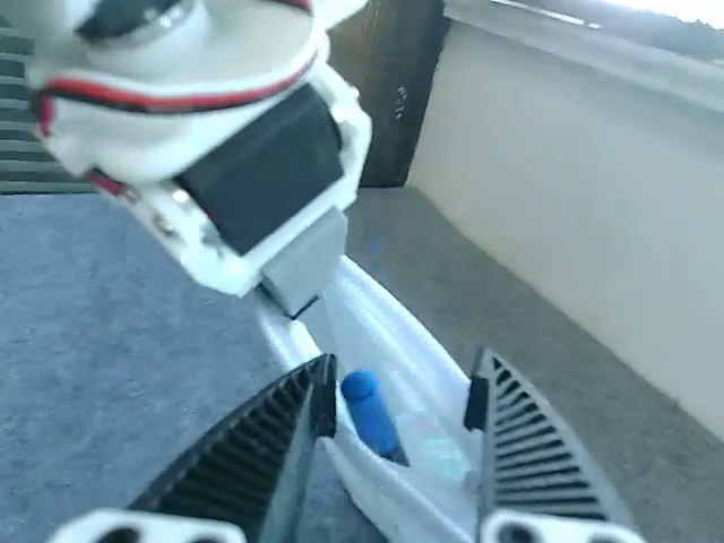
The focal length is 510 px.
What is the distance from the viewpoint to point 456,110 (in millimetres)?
641

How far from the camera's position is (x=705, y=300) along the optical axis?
0.435 metres

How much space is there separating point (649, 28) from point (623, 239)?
0.598 feet

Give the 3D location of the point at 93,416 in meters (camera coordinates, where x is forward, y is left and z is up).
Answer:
(0.300, 0.165, -0.085)

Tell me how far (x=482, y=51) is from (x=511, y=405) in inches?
22.06

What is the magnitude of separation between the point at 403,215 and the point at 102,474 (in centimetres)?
40.9

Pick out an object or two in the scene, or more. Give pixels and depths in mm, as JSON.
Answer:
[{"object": "dark panel", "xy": [390, 91], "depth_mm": 686}, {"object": "sill", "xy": [610, 24], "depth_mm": 427}]

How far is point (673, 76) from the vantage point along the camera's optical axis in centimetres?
41.2

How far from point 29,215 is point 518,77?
19.26 inches

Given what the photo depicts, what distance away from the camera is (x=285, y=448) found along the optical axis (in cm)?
9.5

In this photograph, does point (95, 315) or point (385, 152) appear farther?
point (385, 152)

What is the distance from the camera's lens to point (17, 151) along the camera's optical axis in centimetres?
51.5

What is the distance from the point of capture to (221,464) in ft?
0.291

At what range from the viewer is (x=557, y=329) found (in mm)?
477

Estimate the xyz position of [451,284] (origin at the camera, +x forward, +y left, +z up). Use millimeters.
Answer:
(500, -75, -12)

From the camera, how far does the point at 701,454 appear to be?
386mm

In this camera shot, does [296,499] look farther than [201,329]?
No

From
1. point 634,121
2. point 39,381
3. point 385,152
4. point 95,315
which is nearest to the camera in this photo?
point 39,381
